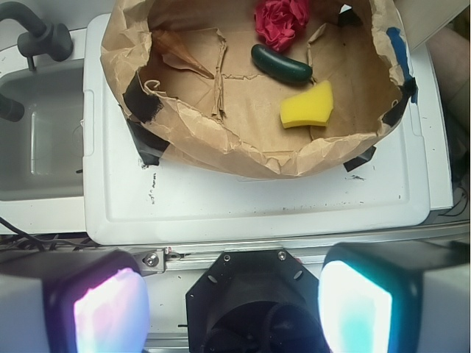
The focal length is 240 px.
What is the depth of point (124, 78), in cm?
17.2
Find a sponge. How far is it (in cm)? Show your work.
Position in the image: (310, 108)
Edge pixels: (280, 105), (333, 102)
Apparent size = sqrt((333 - 280)^2 + (105 - 102)^2) = 53 px
Real size: about 5.1 cm
Distance from the camera = focal length * real size / apparent size = 240 * 5.1 / 53 = 23.1 cm
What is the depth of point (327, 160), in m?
0.162
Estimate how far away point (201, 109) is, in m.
0.281
